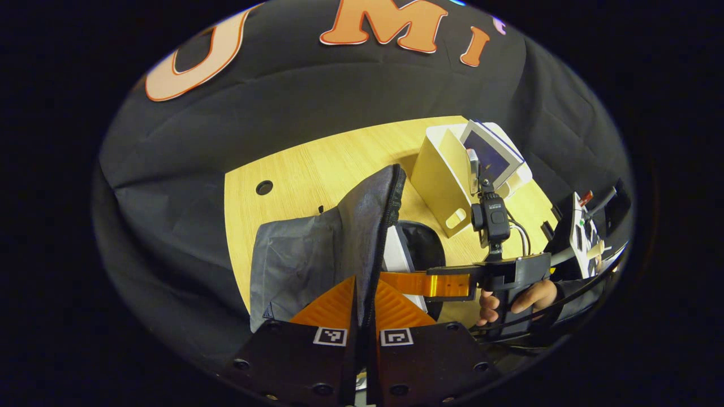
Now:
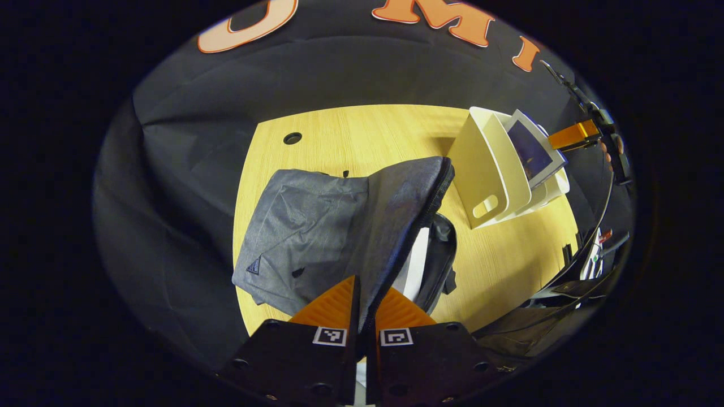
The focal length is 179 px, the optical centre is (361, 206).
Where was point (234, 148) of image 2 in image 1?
[209, 200]
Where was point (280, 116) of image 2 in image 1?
[245, 163]
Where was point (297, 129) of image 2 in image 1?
[266, 176]
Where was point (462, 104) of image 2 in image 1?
[416, 115]
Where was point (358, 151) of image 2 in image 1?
[328, 188]
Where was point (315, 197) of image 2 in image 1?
[301, 240]
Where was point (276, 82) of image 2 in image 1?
[235, 130]
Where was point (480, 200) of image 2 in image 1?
[450, 214]
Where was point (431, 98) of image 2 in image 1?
[384, 118]
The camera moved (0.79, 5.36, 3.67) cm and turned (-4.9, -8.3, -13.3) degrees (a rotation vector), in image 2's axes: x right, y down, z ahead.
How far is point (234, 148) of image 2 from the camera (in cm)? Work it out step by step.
Same point in image 1: (209, 200)
Lens distortion: too large to triangulate
Depth ≈ 48.0 cm
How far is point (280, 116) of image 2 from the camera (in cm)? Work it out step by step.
Same point in image 1: (245, 163)
Lens distortion: too large to triangulate
Depth ≈ 47.4 cm
